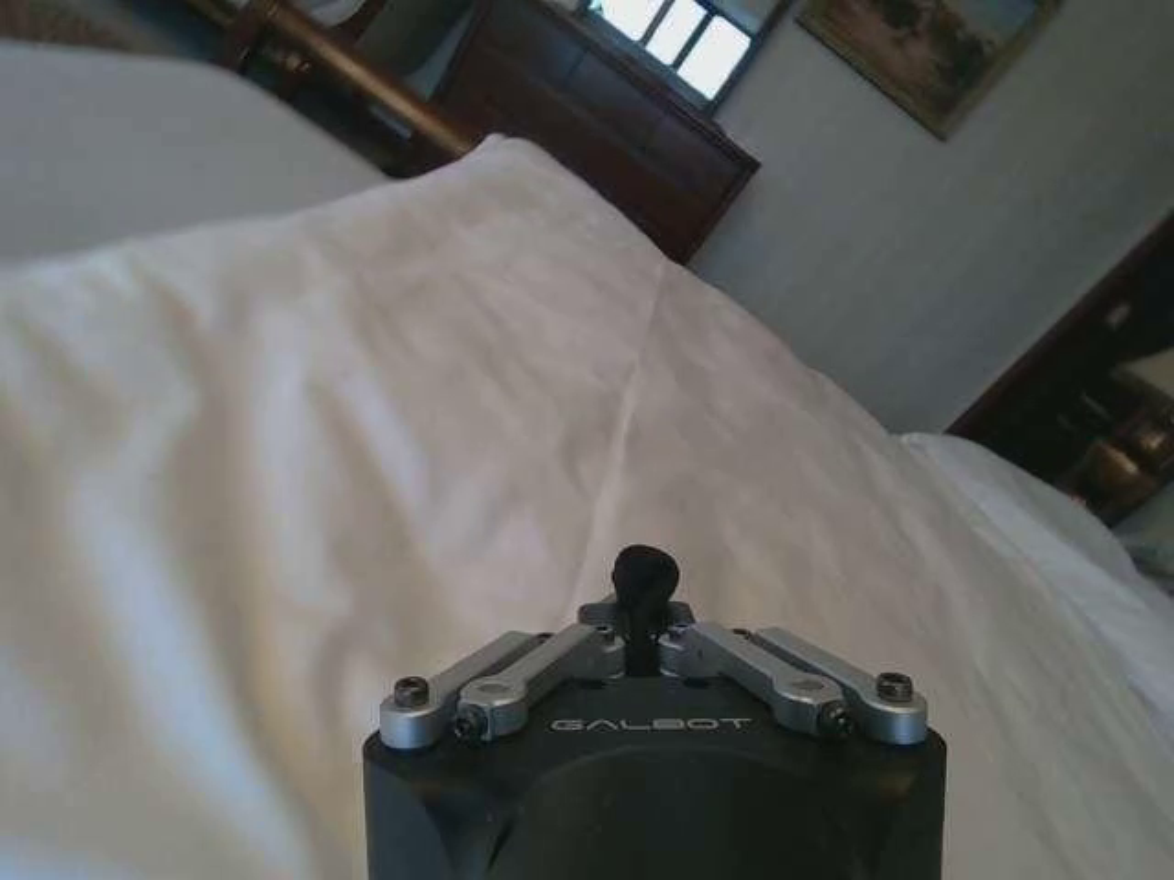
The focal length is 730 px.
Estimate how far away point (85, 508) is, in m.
0.23
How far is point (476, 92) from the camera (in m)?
2.67
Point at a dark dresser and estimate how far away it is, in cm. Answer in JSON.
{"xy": [540, 74], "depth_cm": 262.0}
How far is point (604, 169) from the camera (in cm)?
273.7
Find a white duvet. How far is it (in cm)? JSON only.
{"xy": [340, 440], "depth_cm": 33.2}
